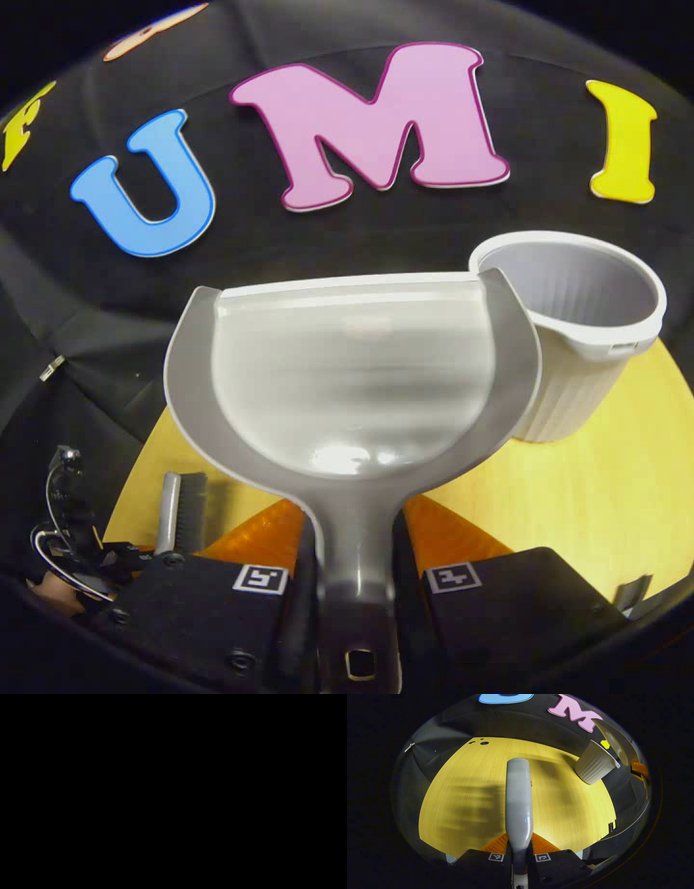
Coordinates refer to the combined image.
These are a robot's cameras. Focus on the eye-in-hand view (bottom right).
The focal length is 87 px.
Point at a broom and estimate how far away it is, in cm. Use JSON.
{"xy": [518, 799], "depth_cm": 11.5}
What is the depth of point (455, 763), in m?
0.305
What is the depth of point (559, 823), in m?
0.254
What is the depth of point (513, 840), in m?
0.096
